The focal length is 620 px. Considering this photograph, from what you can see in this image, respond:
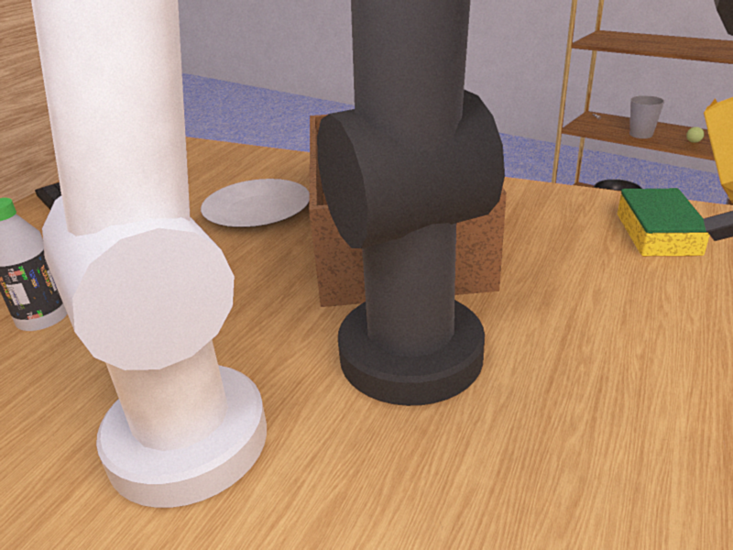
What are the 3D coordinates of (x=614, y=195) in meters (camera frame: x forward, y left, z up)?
(0.870, -0.350, 0.112)

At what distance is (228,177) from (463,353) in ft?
1.967

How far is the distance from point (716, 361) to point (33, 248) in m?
0.683

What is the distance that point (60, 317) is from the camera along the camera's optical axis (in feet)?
2.252

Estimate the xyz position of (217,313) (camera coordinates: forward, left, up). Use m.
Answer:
(0.415, 0.100, -0.026)

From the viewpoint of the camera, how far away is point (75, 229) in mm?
380

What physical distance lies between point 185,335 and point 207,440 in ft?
0.367

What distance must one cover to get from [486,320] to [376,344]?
0.144m

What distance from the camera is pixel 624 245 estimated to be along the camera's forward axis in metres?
0.755

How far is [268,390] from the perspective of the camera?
1.878 feet

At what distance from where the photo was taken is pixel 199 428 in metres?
0.471

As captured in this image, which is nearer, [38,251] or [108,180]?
[108,180]

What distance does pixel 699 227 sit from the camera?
70.5 cm

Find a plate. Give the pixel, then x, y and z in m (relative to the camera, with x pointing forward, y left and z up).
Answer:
(255, 203), at (0.907, 0.164, 0.106)

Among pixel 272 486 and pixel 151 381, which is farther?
pixel 272 486

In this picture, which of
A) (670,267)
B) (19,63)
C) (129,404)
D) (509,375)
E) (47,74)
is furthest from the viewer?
(19,63)

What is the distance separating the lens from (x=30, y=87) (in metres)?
0.958

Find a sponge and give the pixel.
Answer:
(662,222)

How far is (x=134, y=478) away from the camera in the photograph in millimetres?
453
